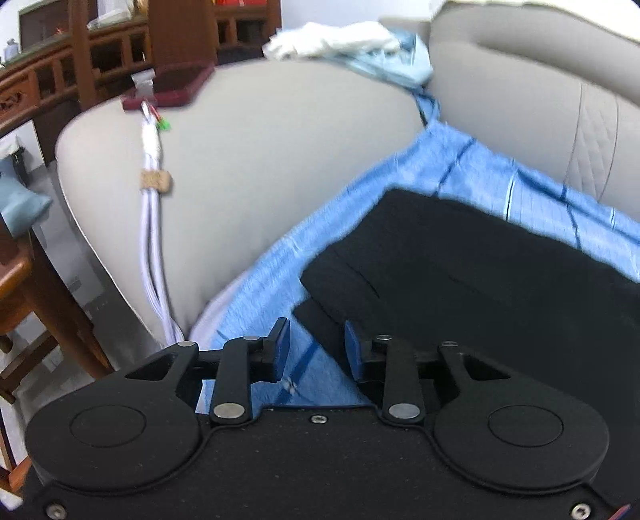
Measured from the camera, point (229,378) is 7.4 cm away.
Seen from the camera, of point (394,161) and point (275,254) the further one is point (394,161).
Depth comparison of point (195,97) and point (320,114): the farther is point (320,114).
